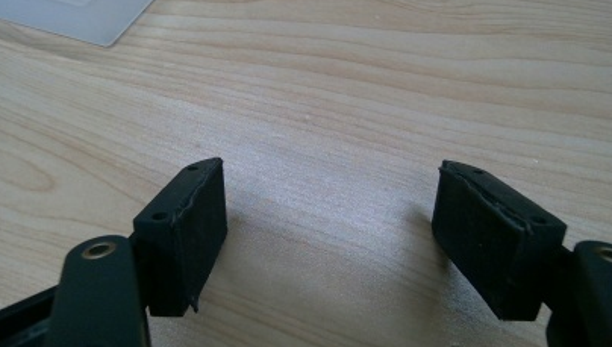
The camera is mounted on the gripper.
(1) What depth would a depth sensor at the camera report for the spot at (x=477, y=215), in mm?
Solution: Close to 74 mm.
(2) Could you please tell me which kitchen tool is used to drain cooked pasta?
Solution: A colander
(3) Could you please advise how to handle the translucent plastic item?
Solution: Grip it gently by its edge so that it doesn't bend or crack.
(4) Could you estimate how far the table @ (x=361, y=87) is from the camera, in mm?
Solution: I'd estimate 134 mm.
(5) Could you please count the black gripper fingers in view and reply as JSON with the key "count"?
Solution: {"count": 2}
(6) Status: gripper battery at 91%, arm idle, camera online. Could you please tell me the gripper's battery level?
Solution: 91%
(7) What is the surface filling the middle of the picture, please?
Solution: A light wood-grain tabletop
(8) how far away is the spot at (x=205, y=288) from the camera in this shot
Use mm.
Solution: Looks like 96 mm.
